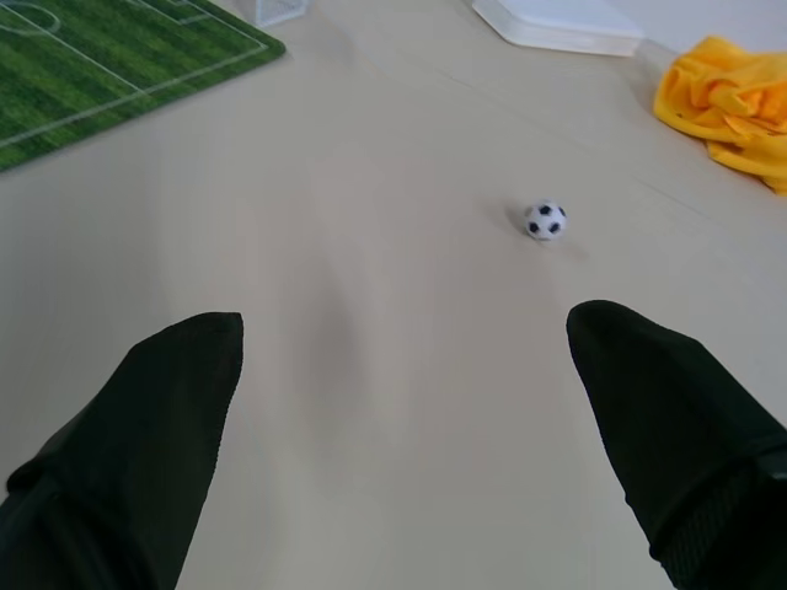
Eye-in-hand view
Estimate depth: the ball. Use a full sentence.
The ball is at a depth of 0.269 meters.

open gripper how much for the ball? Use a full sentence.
Edge to edge, the ball spans 0.024 meters.

